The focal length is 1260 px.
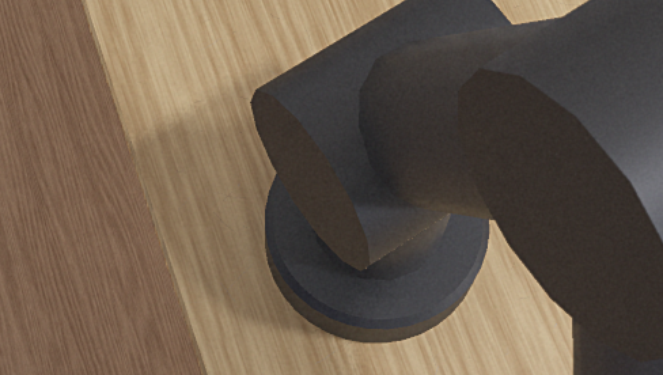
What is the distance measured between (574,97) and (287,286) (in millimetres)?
356

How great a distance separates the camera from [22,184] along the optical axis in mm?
1460

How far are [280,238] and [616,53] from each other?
1.157ft

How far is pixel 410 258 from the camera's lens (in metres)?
0.61

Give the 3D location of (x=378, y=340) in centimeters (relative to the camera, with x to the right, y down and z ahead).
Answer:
(2.4, 7.8, 64.4)

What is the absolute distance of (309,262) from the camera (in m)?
0.63

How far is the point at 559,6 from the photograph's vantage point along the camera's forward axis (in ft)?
2.41

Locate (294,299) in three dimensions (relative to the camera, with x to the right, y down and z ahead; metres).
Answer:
(-0.019, 0.057, 0.640)

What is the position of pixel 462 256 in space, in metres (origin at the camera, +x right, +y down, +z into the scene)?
(0.066, 0.035, 0.637)

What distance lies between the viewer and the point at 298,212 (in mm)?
641

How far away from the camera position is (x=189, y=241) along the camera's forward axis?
66.9 cm

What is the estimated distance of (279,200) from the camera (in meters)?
0.64

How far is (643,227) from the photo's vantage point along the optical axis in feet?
0.95

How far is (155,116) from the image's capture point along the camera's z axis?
2.283 feet
